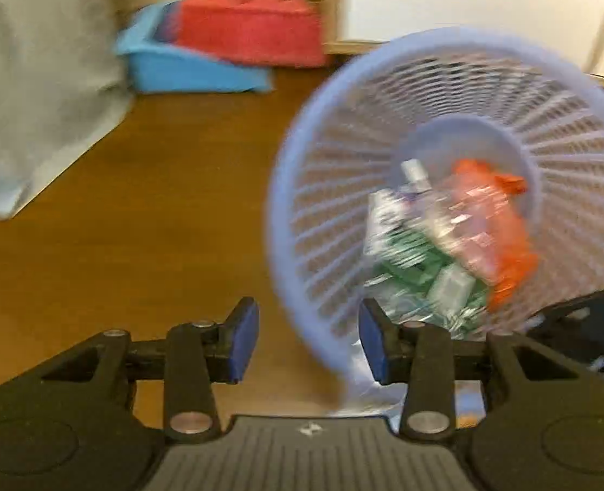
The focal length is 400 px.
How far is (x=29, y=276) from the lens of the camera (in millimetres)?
407

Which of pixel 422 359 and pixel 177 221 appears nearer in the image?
pixel 422 359

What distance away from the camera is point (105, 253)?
16.65 inches

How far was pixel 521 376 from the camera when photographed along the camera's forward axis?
6.7 centimetres

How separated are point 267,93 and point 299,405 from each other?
449 mm

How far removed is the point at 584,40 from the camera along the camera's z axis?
0.397 metres

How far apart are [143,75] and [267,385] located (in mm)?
512

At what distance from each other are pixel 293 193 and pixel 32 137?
46.2 centimetres

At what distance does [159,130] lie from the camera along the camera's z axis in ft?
1.785

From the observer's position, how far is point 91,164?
0.513 m

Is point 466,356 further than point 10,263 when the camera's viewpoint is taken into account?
No

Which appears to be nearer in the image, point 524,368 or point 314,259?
point 524,368

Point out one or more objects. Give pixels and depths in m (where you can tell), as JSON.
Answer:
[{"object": "bottle", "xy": [416, 259]}, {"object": "red broom", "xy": [250, 15], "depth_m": 0.554}, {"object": "orange wad", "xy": [510, 233]}]

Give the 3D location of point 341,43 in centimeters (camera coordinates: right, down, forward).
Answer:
(4.7, -24.4, 44.7)

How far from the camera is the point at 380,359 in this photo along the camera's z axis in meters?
0.095

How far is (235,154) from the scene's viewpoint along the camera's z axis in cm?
50.2

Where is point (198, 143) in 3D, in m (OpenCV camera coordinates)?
(-0.140, -0.135, 0.519)

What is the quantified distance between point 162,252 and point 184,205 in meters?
0.067
